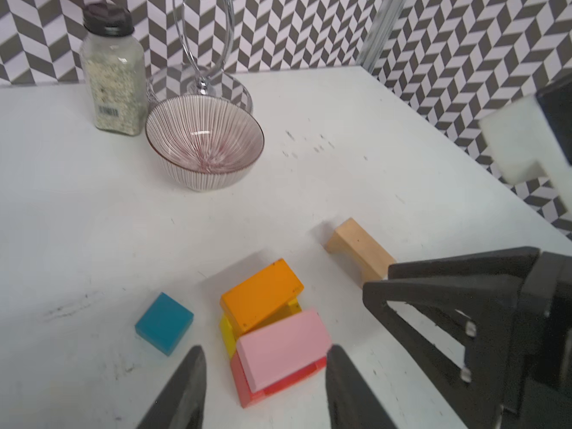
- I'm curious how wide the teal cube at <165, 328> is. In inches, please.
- 1.3 inches.
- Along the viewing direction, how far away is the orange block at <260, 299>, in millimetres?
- 207 millimetres.
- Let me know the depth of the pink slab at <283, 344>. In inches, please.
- 7.5 inches.
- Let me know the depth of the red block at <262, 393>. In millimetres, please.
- 187 millimetres.
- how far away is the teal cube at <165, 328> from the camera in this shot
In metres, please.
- 0.206 metres.
